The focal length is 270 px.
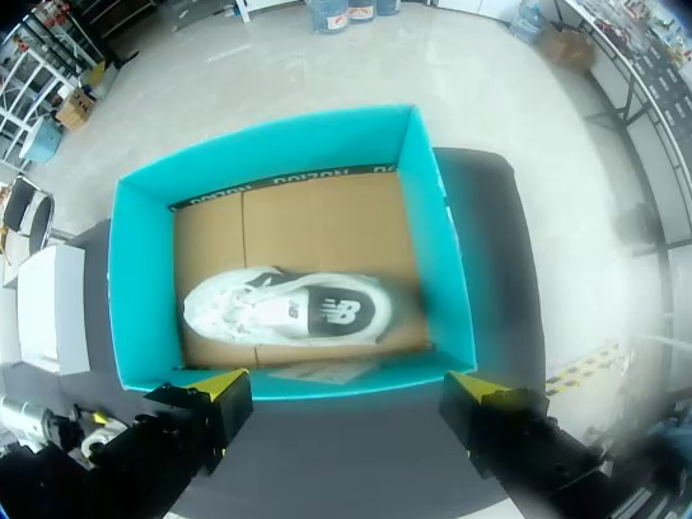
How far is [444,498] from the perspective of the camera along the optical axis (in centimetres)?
31.1

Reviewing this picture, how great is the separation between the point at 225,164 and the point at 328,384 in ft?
0.983

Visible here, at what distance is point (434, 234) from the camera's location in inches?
11.19

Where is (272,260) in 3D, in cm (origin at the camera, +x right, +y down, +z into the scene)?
(-10.9, 0.0, 39.0)

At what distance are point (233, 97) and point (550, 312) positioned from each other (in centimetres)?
75.9

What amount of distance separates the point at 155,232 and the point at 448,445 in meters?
0.584

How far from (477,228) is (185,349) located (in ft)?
1.685

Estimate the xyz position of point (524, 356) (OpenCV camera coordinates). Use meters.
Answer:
(0.295, 0.156, 0.349)

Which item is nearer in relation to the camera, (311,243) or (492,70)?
(311,243)

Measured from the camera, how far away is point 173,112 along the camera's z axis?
0.469 m

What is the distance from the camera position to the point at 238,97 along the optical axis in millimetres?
461

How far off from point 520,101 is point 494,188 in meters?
0.304

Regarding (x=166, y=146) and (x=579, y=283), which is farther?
(x=166, y=146)

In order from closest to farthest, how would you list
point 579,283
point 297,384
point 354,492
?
point 297,384
point 354,492
point 579,283

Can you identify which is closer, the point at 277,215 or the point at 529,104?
the point at 277,215

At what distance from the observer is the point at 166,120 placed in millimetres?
467

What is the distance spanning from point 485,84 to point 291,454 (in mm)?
828

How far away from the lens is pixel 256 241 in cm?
39.6

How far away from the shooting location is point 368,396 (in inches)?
13.94

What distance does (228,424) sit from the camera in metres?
0.080

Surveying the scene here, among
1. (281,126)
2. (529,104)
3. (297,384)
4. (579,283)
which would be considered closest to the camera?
(297,384)

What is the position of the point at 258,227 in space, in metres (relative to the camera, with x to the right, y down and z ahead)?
(-0.135, -0.051, 0.399)

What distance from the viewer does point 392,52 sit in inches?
18.61
